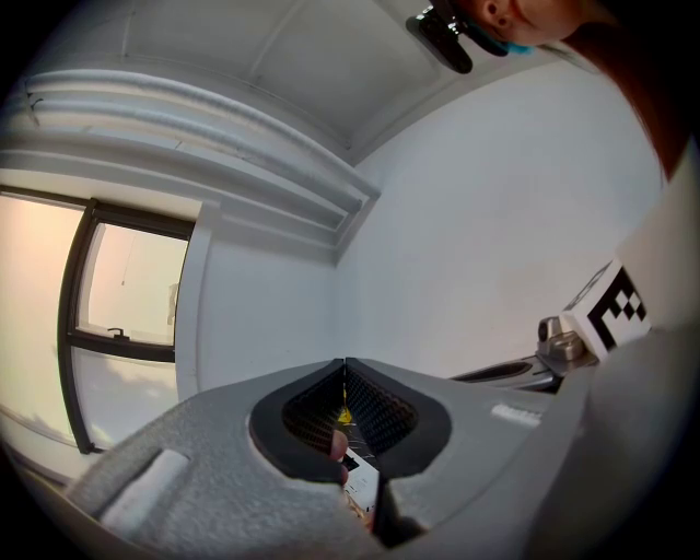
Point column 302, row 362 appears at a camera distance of 1.029m.
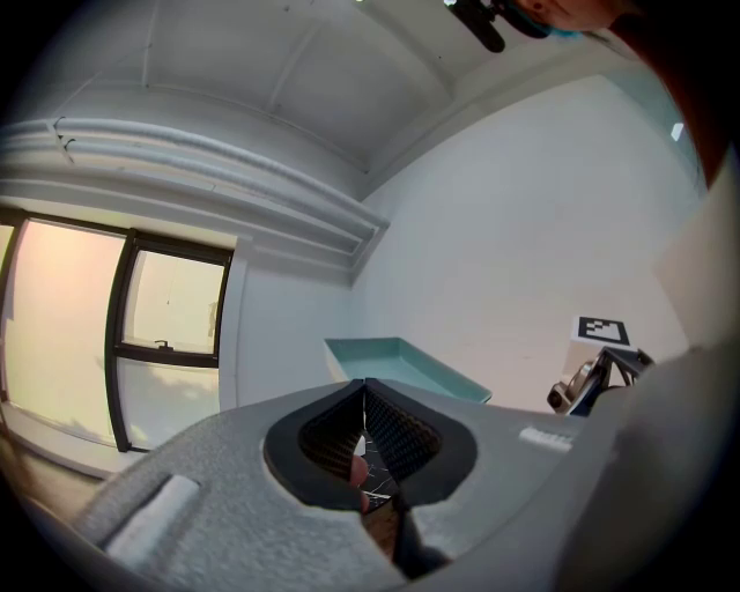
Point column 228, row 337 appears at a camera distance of 0.958m.
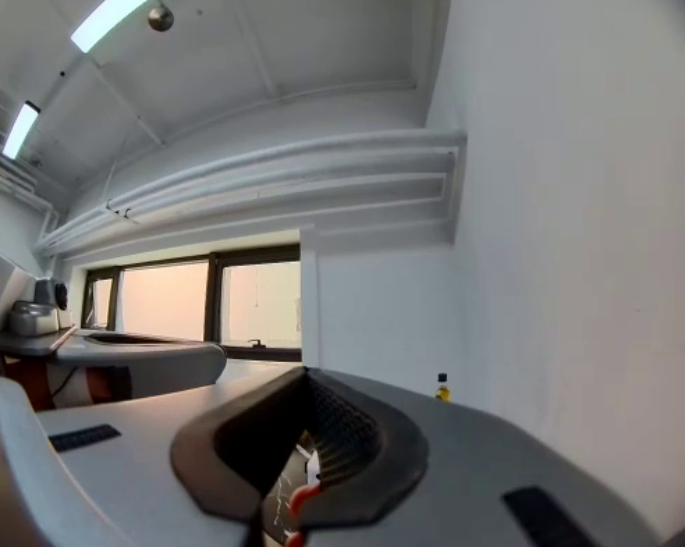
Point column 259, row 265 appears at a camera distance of 1.791m.
